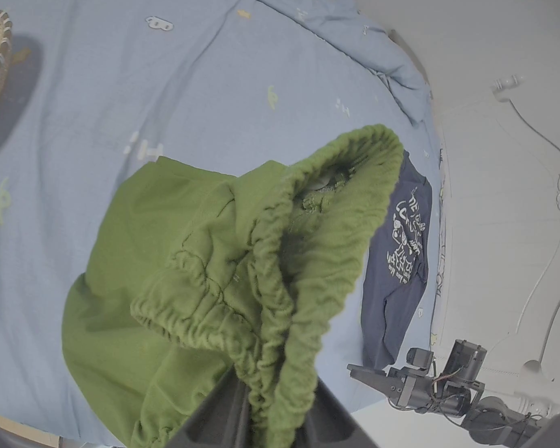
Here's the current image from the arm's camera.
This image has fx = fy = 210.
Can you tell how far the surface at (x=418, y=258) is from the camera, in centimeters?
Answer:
56.4 centimeters
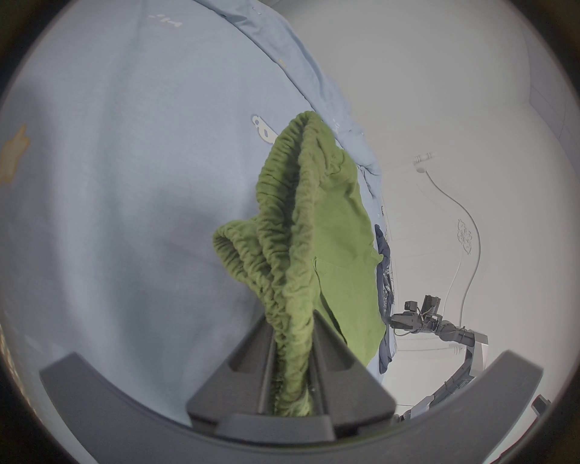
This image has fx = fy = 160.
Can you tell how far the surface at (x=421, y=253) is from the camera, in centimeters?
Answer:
82.9 centimeters
